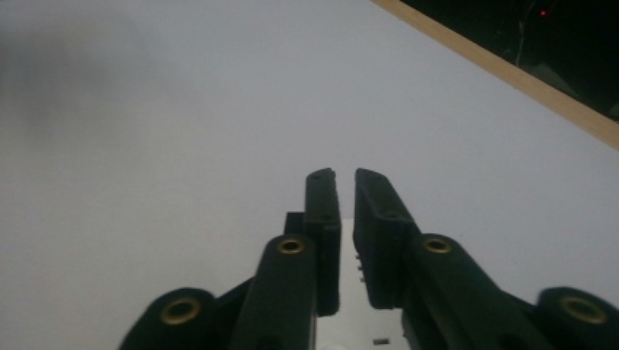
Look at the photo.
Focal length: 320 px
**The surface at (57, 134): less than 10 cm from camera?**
Nope.

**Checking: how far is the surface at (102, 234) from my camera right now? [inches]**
7.8 in.

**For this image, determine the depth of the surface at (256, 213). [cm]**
21.9 cm.

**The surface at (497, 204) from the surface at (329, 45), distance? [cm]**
27.1 cm.

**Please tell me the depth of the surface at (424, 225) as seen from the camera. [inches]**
9.0 in.

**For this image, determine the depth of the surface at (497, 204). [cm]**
24.9 cm.

